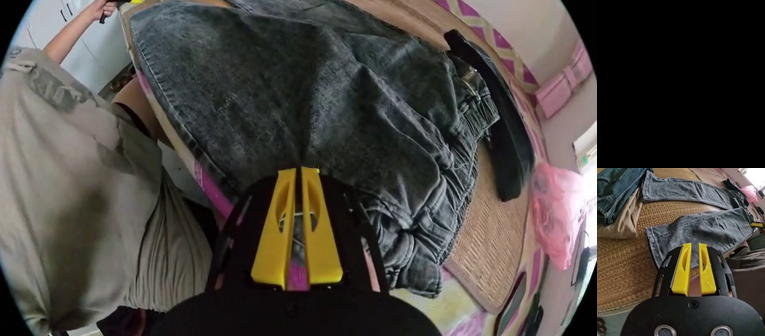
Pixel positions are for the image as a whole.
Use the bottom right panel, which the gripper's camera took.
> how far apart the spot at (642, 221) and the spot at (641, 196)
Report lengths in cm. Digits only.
13.5
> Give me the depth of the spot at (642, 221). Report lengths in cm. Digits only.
29.5
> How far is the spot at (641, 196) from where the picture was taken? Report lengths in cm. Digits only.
29.5
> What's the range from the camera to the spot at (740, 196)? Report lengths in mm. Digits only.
655
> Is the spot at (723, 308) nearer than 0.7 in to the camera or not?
no
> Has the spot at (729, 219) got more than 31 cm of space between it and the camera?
yes
